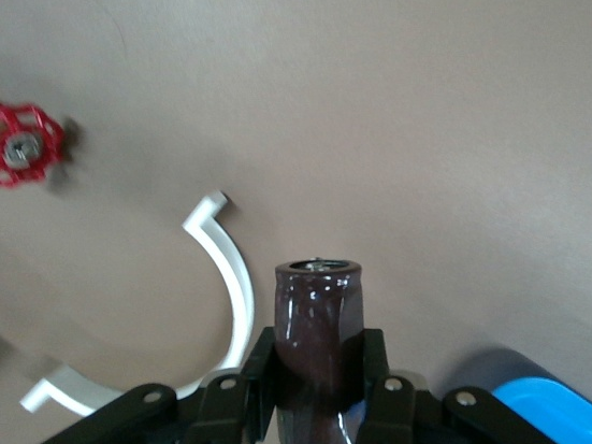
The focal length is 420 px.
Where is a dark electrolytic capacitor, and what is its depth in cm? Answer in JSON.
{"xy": [318, 296], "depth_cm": 12.8}
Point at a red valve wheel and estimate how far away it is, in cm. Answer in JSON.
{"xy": [32, 137], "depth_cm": 24.4}
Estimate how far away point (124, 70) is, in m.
0.263
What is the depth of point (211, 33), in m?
0.260
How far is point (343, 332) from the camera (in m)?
0.131
